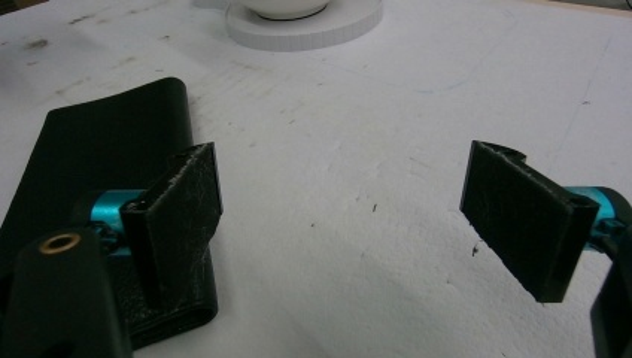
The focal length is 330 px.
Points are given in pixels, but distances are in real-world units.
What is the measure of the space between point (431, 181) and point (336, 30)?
183mm

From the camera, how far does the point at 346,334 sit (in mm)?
124

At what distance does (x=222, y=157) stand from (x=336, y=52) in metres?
0.148

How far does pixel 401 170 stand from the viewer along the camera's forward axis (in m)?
0.180

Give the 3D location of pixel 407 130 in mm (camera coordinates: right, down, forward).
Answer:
(58, -30, 203)

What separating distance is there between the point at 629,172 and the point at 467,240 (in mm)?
98

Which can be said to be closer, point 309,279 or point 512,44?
point 309,279

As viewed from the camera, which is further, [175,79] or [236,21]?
[236,21]

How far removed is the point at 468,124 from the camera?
0.202m

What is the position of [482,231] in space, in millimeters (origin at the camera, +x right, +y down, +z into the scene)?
(51, 16, 99)

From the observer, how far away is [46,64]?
328mm

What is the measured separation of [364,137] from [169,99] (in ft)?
0.442

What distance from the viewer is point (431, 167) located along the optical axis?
18.0 cm

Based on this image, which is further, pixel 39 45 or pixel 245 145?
pixel 39 45

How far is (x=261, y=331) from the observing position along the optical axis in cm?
12.8

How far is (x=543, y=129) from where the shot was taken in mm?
193

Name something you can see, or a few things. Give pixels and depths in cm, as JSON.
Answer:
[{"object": "cloth", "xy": [105, 140], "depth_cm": 19.5}]

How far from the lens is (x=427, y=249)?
0.478 ft
